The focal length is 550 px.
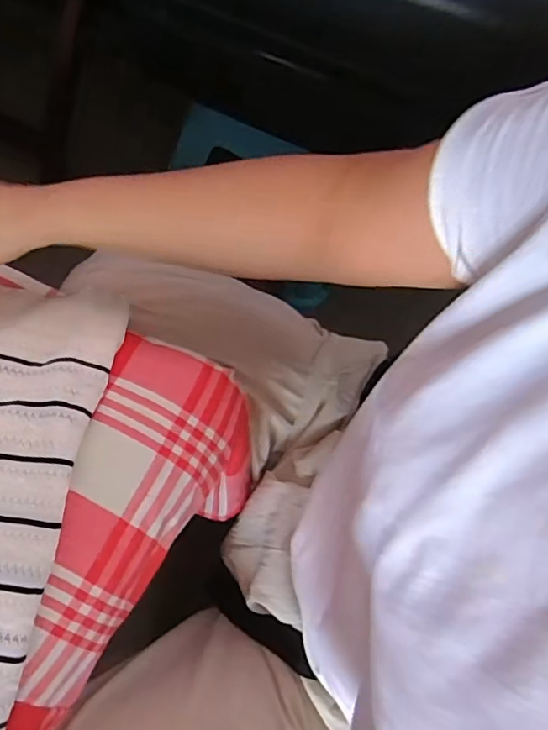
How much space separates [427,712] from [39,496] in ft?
0.80

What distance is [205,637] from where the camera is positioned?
503 millimetres

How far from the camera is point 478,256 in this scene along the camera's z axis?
0.33 metres

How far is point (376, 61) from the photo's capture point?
568 millimetres

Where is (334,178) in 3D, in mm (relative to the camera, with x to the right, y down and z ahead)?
(32, -129, 415)

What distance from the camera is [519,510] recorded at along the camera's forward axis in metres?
0.26

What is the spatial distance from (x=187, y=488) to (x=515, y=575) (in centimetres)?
22.3

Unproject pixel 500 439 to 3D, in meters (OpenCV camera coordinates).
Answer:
(0.092, 0.035, 0.274)

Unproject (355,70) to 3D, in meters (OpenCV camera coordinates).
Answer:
(0.062, -0.282, 0.577)

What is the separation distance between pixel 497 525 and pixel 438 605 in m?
0.05

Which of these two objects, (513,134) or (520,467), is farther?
(513,134)

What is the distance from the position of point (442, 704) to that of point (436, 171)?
261mm

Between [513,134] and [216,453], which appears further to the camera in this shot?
[216,453]

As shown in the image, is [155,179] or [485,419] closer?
[485,419]

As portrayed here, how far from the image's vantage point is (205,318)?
52.3 cm

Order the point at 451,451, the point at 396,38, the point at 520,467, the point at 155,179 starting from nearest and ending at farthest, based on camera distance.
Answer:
the point at 520,467
the point at 451,451
the point at 155,179
the point at 396,38

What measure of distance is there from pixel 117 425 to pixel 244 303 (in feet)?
0.72

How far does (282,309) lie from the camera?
1.948 ft

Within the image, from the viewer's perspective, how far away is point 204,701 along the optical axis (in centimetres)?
45.0

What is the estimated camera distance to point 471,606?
272mm

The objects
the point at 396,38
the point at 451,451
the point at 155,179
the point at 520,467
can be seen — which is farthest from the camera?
the point at 396,38

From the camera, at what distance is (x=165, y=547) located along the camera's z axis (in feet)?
1.34

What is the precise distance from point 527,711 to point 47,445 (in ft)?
0.93
